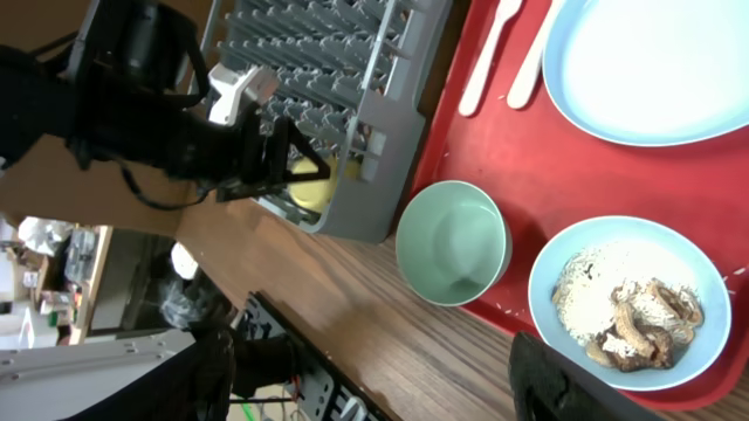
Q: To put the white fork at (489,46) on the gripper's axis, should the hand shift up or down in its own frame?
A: You'd move up.
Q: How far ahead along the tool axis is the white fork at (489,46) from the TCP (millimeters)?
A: About 366 mm.
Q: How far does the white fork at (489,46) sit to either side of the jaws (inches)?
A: It comes to 4.9 in to the right.
